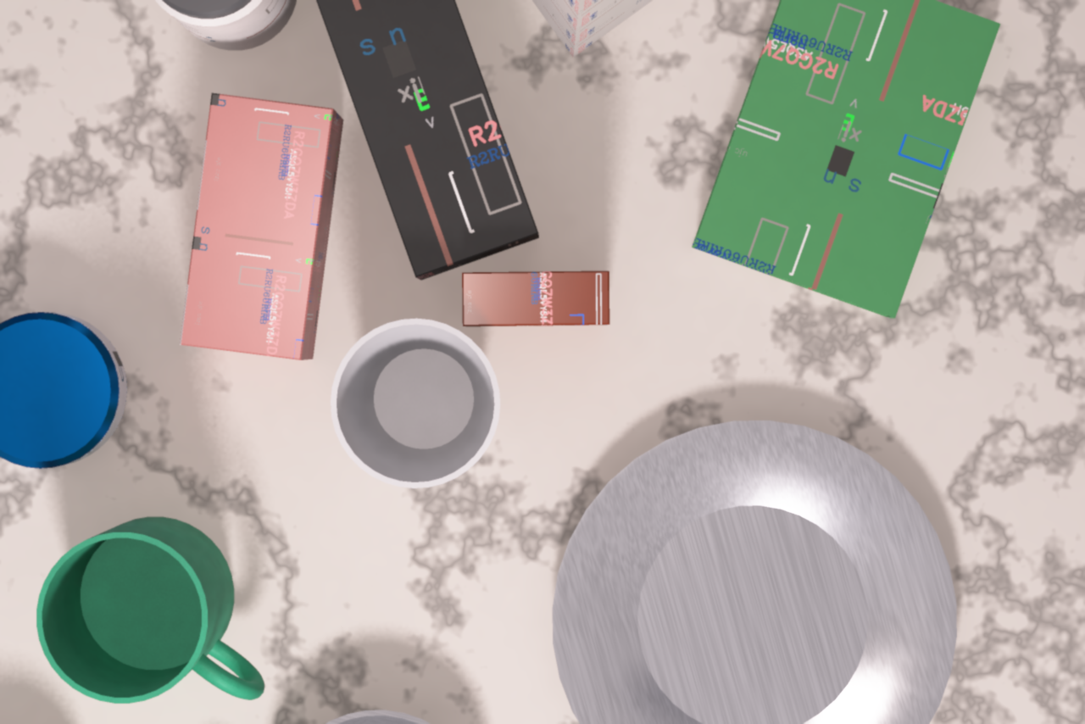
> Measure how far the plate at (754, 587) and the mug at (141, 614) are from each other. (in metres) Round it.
0.3m
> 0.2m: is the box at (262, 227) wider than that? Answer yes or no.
no
